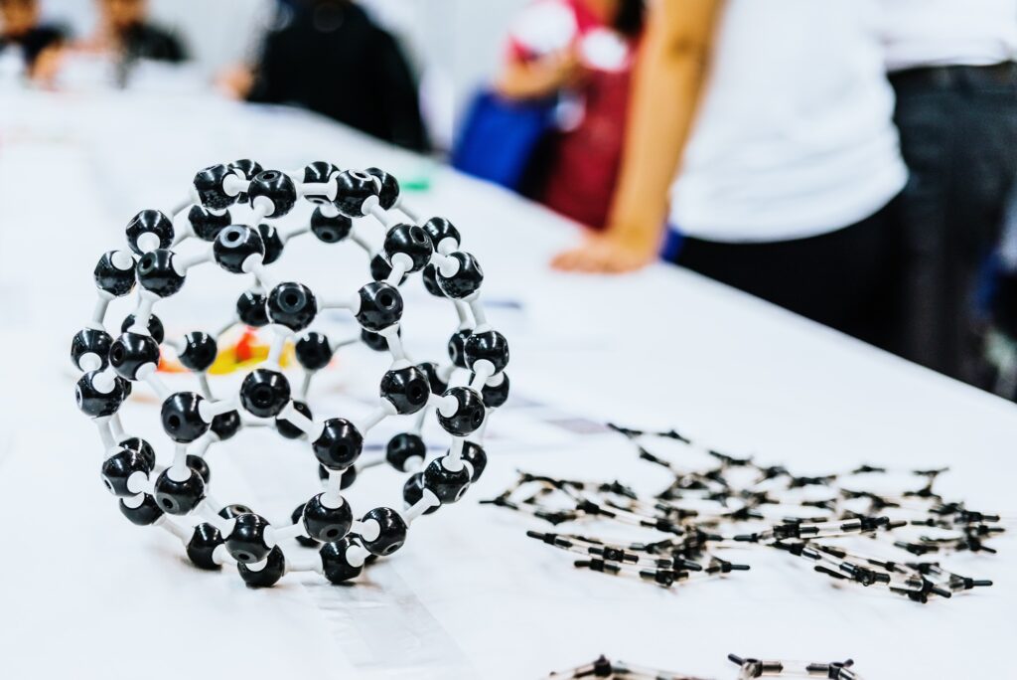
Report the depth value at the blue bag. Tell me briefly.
The blue bag sits about 3.2 metres away.
